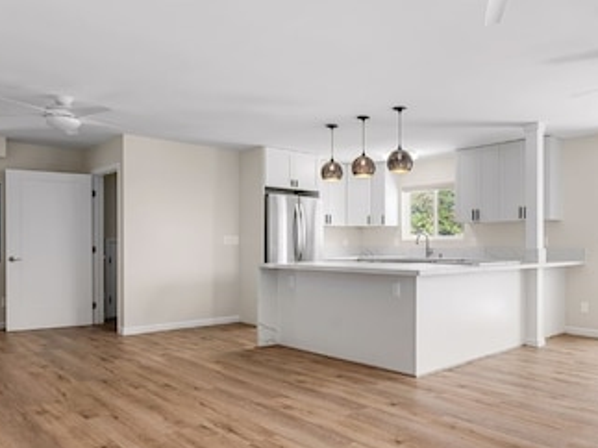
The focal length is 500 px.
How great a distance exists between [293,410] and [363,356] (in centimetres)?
131

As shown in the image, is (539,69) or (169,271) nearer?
(539,69)

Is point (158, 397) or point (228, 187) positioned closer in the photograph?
point (158, 397)

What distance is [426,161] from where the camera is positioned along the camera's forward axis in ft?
25.4

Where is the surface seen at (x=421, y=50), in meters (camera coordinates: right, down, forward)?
(0.88, -1.21, 3.47)

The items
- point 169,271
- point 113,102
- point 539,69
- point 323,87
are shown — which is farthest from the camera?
point 169,271

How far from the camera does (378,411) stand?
3226 millimetres

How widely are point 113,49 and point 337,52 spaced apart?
1542mm

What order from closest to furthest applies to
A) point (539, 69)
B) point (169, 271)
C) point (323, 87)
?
point (539, 69) < point (323, 87) < point (169, 271)

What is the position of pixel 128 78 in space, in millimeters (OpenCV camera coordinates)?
(-1327, -1174, 4462)

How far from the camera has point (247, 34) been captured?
11.2 feet

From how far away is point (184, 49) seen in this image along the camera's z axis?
12.3 ft

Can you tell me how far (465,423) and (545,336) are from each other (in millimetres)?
3225

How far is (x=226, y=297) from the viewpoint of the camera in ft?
24.6

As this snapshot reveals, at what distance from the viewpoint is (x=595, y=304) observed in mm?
5534

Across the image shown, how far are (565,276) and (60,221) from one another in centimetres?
684

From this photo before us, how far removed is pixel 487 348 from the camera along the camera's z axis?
4.70m

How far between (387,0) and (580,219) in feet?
14.3

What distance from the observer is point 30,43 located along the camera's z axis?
3745 mm

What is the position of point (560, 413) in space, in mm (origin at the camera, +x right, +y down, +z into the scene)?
(1707, 1241, 2969)

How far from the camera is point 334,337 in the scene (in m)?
4.88

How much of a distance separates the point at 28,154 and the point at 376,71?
567cm
